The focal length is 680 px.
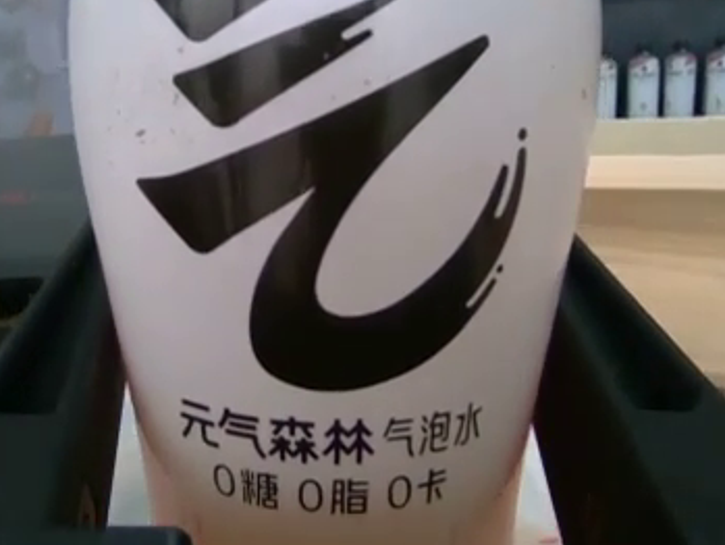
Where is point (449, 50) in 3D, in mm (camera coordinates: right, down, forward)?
(8, -21, 66)

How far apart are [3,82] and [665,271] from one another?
1.589 feet

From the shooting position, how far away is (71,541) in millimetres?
59

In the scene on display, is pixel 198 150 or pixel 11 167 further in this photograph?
pixel 11 167

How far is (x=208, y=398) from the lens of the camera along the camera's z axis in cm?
8.1

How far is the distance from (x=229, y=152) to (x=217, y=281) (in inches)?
0.58

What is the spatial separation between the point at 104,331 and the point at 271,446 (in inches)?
1.08

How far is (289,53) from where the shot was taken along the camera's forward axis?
0.063 metres

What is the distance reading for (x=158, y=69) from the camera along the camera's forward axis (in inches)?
2.56

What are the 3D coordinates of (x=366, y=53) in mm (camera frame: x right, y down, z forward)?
(0, -20, 63)

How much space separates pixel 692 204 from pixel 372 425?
0.455 meters

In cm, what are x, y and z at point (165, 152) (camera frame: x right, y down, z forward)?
(-2.0, -1.2, 6.8)

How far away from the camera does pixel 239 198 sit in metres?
0.069

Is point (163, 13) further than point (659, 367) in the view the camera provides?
No

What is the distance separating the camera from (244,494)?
8.7 centimetres

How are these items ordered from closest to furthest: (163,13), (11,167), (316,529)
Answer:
(163,13) < (316,529) < (11,167)

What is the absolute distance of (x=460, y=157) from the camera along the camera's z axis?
7.0 cm

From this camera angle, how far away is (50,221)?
0.469 meters

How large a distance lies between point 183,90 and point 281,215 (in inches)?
0.62

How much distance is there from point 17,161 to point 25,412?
17.66 inches

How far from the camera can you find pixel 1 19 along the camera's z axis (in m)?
0.449

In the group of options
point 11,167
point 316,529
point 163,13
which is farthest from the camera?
point 11,167
